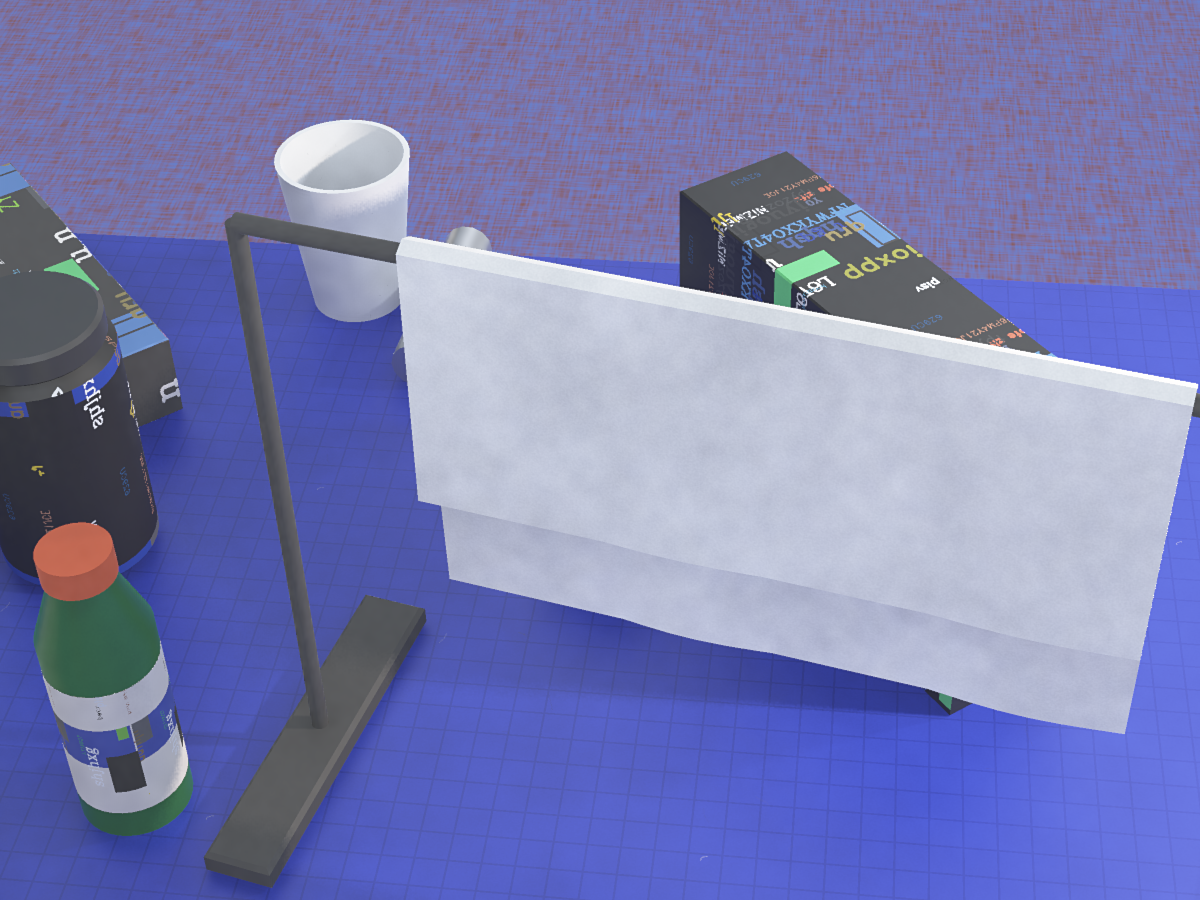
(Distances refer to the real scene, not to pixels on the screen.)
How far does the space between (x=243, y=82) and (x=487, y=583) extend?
80.21 inches

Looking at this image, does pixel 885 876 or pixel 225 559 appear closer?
pixel 885 876

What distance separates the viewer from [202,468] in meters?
1.044

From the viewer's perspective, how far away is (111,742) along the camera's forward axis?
2.717ft

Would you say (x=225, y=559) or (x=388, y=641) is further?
(x=225, y=559)

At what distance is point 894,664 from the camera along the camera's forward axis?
0.768 metres

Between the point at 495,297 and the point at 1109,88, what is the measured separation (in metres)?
2.128

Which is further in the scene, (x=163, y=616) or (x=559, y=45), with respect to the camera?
(x=559, y=45)

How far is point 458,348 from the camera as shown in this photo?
71.7 cm

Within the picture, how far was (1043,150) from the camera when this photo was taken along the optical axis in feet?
8.396

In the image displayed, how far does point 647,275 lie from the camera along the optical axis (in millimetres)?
1159

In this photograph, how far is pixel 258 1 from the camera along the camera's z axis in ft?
9.514

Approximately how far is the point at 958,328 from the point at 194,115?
1975 millimetres

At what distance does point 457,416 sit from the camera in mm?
737

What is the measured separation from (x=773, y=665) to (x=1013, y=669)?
0.200 metres

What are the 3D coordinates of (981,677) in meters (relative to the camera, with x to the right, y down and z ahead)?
(0.139, 0.083, 0.754)

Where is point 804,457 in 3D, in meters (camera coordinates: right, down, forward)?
(0.069, 0.003, 0.694)
